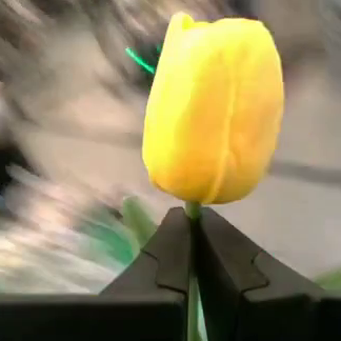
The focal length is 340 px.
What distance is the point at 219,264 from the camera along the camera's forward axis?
0.238ft

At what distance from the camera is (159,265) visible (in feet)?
0.22

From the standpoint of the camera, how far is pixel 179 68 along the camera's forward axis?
8.7 cm

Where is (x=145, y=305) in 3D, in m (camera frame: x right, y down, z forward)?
(-0.003, 0.014, 0.035)

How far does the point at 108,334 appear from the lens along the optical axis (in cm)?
3.4

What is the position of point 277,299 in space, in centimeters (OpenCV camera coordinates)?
(1.7, 2.1, 5.6)

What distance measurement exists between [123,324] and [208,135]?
6.0 centimetres

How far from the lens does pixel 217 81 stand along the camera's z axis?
85mm

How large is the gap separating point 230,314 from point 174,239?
0.02m

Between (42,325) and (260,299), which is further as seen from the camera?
(260,299)

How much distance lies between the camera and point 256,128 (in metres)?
0.09

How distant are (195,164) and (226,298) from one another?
34 mm

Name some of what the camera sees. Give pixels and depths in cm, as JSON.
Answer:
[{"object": "yellow tulip", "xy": [213, 108], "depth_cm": 8.6}]

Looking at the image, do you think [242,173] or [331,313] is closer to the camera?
[331,313]

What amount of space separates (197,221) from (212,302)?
0.072 ft

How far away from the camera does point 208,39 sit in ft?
0.28

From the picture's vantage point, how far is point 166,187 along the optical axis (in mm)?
93

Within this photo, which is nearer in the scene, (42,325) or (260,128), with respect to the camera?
(42,325)
